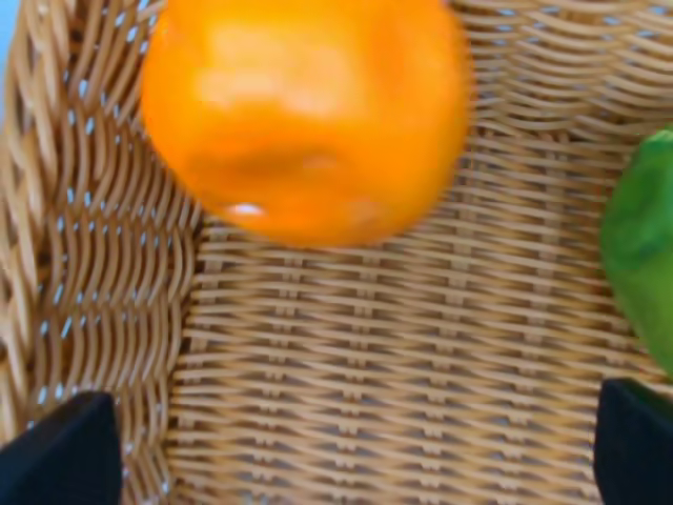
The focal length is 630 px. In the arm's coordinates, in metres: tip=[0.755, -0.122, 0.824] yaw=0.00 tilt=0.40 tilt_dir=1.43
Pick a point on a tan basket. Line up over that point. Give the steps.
Tan basket: at (281, 409)
Spot straight below the gripper: (331, 350)
Offset right in the picture: about -0.018 m
Offset up in the picture: about -0.020 m
Picture right, in the arm's axes = (cos(yaw), sin(yaw)) = (cos(0.00), sin(0.00)) = (1.000, 0.000)
Picture up, in the arm's axes = (-sin(yaw), cos(yaw)) = (0.000, 1.000)
Move = offset right * picture right + offset up * picture up = -0.018 * (1.000, 0.000) + (-0.020) * (0.000, 1.000) = (-0.018, -0.020) m
New position = tip + move = (0.755, -0.122) + (-0.018, -0.020) = (0.737, -0.142) m
Distance to move = sqrt((-0.018)^2 + (-0.020)^2) = 0.027 m
Lined up before the move (within 0.02 m)? 0.027 >= 0.02, so no
